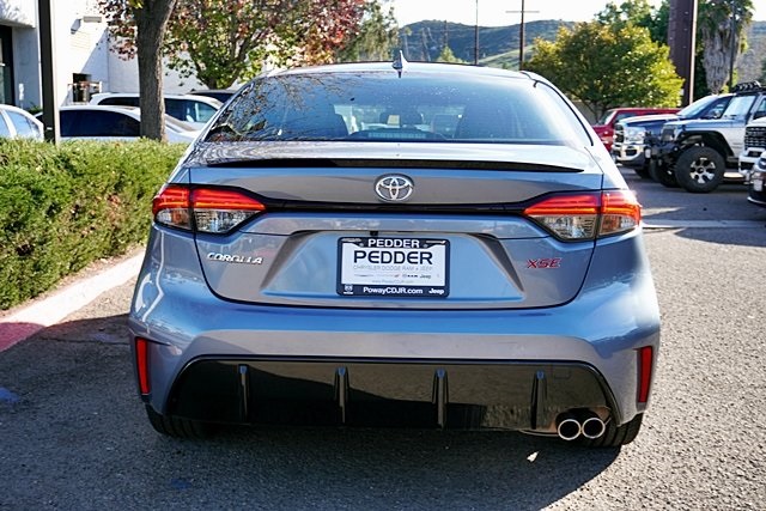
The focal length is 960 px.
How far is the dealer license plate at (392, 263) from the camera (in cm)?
265.5
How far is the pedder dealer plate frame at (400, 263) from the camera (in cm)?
265.5
